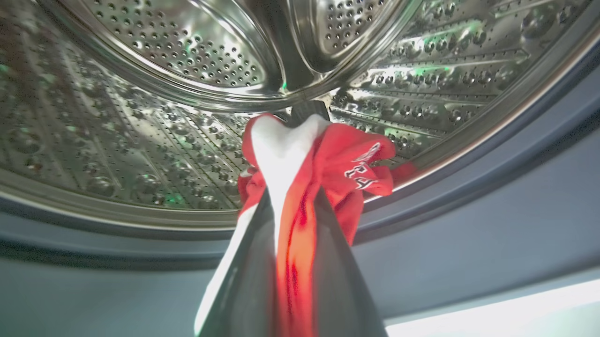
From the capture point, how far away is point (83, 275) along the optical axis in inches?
4.99

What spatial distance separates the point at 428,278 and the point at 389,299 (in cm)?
3.0

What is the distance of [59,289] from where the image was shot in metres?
0.114

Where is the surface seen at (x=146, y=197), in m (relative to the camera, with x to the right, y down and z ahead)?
(-0.127, 0.030, 0.193)

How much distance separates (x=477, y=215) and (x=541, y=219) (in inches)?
1.30

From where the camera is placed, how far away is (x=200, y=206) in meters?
0.218

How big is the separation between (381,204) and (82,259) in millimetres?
214

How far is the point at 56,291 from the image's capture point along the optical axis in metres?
0.112

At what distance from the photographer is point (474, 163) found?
160 mm

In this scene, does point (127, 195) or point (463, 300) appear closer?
point (463, 300)

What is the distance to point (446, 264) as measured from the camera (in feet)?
0.498

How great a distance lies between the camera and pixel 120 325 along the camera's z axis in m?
0.125

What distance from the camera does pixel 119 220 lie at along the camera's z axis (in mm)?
162

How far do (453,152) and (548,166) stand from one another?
61mm

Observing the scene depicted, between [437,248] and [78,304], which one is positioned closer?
[78,304]

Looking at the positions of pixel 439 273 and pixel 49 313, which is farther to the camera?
pixel 439 273

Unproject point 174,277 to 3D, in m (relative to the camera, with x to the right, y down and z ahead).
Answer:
(-0.086, 0.081, 0.160)
